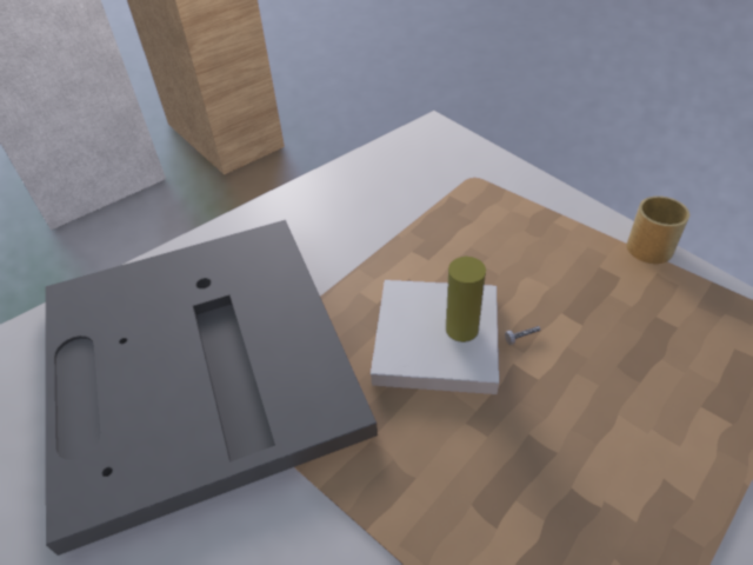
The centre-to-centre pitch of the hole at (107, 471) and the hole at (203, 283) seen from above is 6 inches.
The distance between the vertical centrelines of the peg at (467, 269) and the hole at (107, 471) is 9 inches.
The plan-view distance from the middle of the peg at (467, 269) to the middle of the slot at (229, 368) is 6 inches.
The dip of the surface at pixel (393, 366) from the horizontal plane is 0 deg.
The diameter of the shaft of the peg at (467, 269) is 1 inch.
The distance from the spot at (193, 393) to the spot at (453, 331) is 7 inches.
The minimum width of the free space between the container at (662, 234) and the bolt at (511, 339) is 4 inches.
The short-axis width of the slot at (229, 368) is 1 inch.
